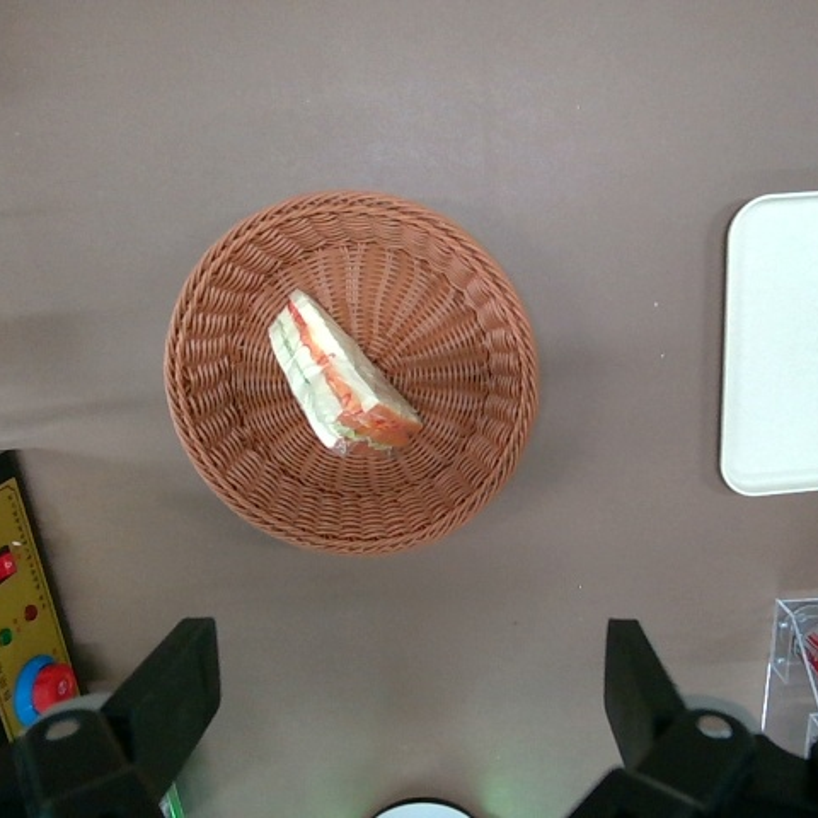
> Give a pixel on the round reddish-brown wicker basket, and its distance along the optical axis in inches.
<479, 460>, 22.1 inches
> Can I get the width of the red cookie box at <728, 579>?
red cookie box not found
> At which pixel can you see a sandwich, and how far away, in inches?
<339, 377>, 18.4 inches
